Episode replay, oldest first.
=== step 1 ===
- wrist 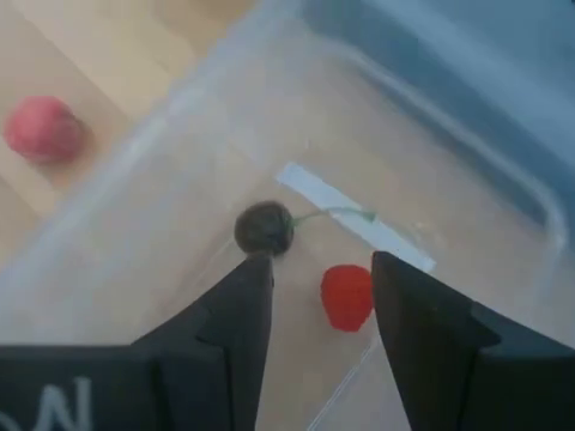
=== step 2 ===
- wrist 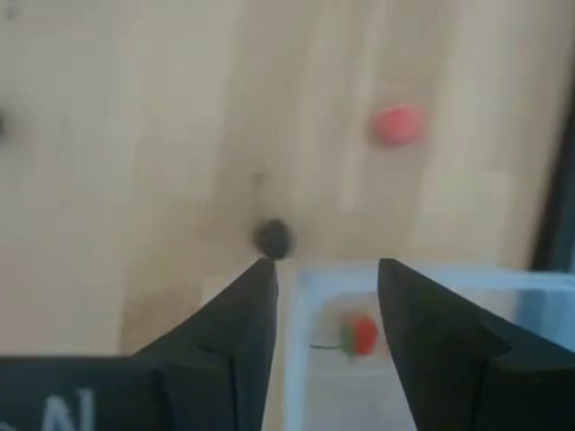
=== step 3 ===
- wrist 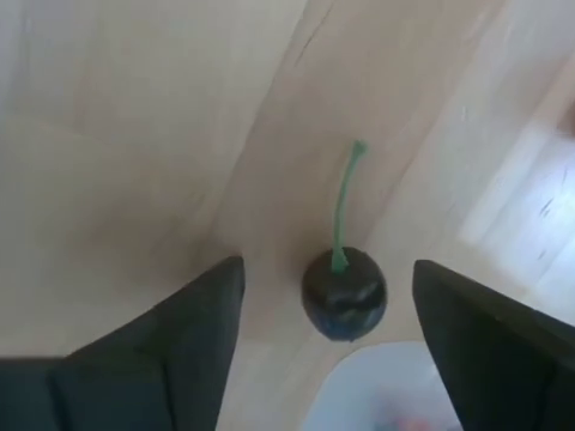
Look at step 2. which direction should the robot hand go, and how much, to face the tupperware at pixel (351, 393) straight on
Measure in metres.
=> 0.04 meters to the right and 0.16 meters down, then it's aligned.
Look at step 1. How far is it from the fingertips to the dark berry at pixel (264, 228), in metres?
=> roughly 0.06 meters
